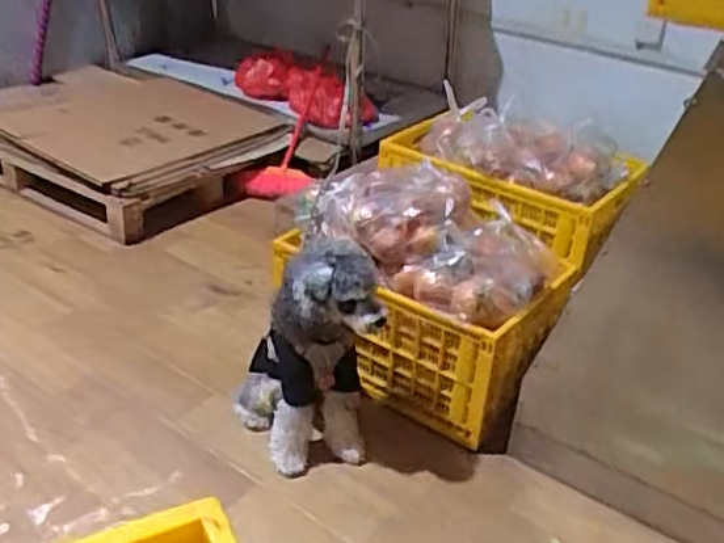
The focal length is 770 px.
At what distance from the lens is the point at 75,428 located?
5.752 feet

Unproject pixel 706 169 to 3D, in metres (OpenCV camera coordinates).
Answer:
(0.564, -0.166, 1.267)

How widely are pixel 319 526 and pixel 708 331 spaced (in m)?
0.826

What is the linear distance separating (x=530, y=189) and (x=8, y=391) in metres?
1.340

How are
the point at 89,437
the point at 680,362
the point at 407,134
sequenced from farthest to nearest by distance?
the point at 407,134
the point at 89,437
the point at 680,362

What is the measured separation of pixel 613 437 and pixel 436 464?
0.392 meters

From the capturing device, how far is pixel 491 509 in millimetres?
1540

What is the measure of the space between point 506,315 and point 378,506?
460 millimetres

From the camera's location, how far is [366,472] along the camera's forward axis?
160.5 centimetres

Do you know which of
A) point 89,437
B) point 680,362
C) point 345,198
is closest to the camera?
point 680,362

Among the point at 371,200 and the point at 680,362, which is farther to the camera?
the point at 371,200

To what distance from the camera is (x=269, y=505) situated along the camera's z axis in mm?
1566

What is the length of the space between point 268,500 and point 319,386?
25.2 cm

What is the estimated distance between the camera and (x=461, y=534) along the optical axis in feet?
4.802

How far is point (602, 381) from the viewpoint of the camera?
5.164 ft

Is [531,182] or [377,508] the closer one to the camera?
[377,508]

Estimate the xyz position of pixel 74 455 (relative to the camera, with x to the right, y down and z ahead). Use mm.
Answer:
(-624, 400, 1679)

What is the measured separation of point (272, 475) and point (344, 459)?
16.1cm

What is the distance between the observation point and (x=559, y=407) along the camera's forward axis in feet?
5.352

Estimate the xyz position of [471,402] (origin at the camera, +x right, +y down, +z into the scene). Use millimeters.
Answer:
(234, 279, 1657)

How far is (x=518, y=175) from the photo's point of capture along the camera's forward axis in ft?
6.197

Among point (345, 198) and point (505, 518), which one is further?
point (345, 198)

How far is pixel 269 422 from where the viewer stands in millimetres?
1751
